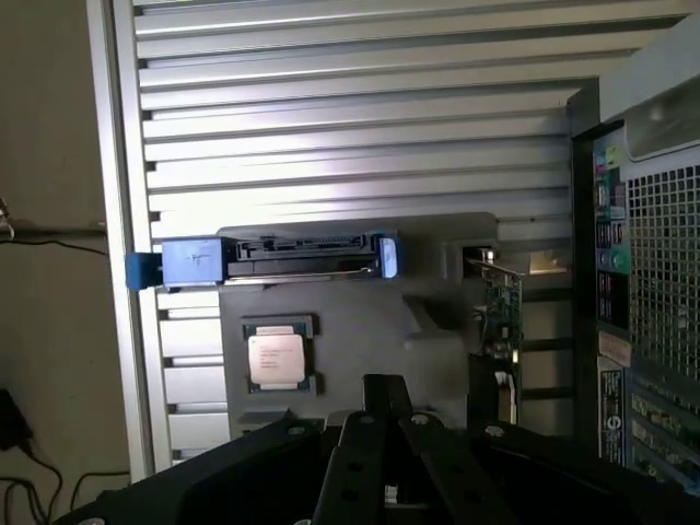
Who's farther from the camera here, the spot at [193, 264] or the spot at [346, 364]? -> the spot at [346, 364]
Who's farther from the camera here, the spot at [441, 177] or the spot at [70, 436]? -> the spot at [70, 436]
In this picture, how far from the camera is the cpu seen at [276, 359]? -> 32 cm
How far away does the spot at [166, 305] sit from the point where this was shot? -> 35 cm
Can you tell how far the spot at [506, 183] is from the camera? -> 33 cm
depth of the spot at [477, 219] -> 33 cm
How far is the cpu seen at [276, 359] located from the spot at [441, 177]? -> 19 cm
